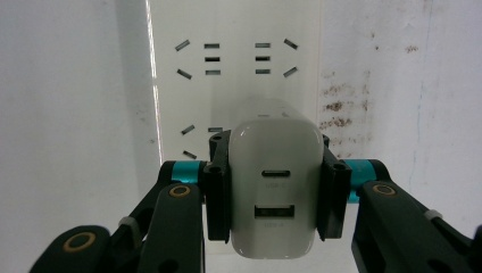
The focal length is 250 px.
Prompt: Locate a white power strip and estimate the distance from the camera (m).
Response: x=235, y=74, 0.13 metres

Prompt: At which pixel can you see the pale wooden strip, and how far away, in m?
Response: I can't see the pale wooden strip here.

